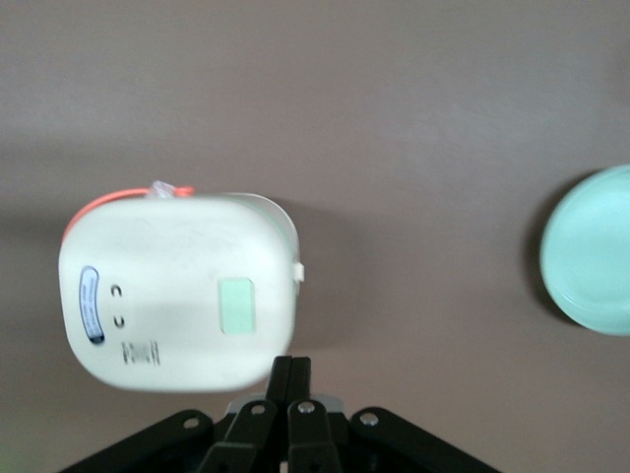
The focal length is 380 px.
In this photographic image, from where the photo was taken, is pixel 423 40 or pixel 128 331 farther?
pixel 423 40

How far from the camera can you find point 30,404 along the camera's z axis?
1.648 feet

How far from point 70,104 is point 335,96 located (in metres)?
0.313

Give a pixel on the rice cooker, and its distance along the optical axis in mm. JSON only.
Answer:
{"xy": [177, 291], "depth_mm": 292}

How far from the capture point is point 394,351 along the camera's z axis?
1.594 feet

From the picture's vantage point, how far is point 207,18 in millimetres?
428

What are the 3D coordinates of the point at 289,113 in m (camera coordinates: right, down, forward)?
(-0.035, -0.144, 0.443)

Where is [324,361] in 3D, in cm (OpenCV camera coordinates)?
(0.6, 16.0, 49.0)

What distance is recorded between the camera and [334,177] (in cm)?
45.3

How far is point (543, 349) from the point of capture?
1.578ft

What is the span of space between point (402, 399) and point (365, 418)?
0.436m

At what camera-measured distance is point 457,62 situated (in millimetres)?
431

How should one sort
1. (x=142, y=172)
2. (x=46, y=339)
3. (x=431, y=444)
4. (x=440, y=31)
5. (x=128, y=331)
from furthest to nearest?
(x=46, y=339) > (x=142, y=172) > (x=440, y=31) > (x=128, y=331) > (x=431, y=444)

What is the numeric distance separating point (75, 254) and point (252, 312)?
144mm

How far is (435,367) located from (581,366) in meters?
0.187

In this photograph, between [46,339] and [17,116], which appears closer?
[17,116]

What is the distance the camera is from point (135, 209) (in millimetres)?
290

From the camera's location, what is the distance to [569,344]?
47.9cm
